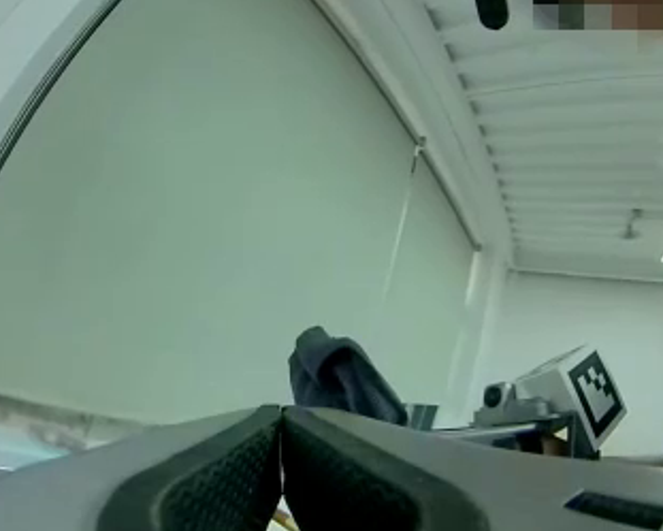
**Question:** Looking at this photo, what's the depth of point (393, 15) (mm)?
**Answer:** Around 1575mm

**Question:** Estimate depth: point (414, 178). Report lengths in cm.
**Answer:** Around 224.3cm

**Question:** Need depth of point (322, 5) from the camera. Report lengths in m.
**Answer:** Around 1.395m

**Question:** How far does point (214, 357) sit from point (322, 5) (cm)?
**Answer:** Around 174.4cm

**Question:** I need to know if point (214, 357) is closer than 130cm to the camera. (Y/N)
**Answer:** Y

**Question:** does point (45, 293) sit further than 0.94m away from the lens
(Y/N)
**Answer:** N

